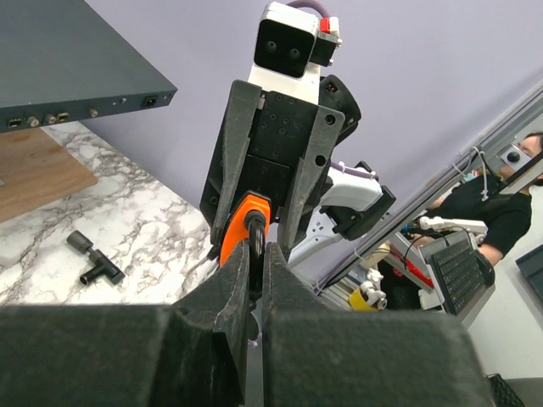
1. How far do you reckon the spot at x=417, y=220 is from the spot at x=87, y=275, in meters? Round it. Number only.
1.34
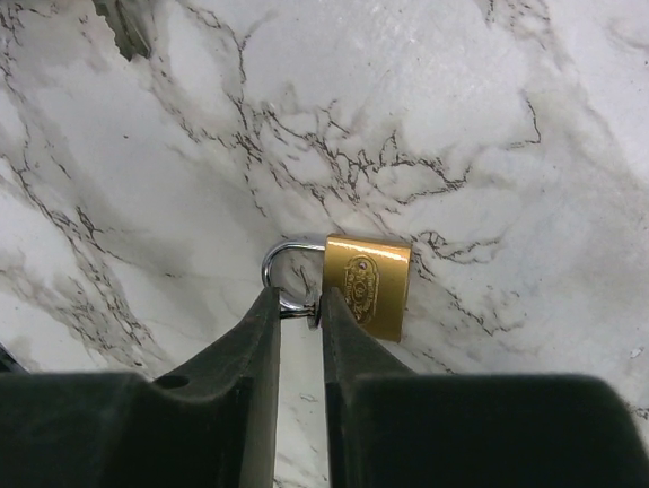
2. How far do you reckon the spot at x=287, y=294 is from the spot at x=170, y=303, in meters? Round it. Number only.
0.06
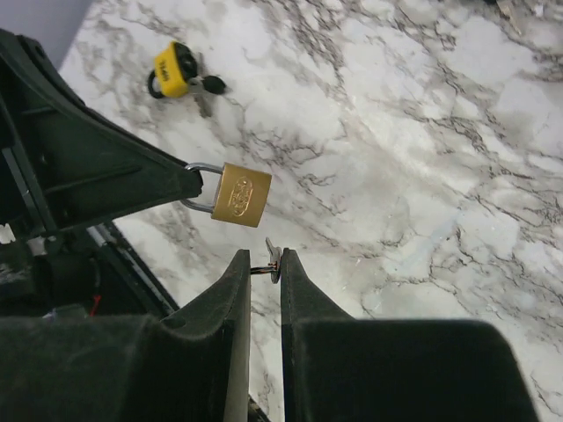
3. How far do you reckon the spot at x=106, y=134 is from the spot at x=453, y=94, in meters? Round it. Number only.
0.24
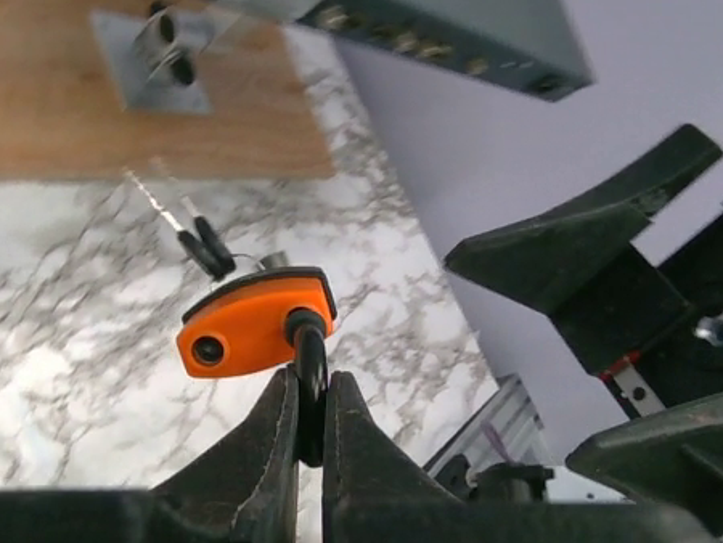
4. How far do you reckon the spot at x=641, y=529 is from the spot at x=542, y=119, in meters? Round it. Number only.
0.83
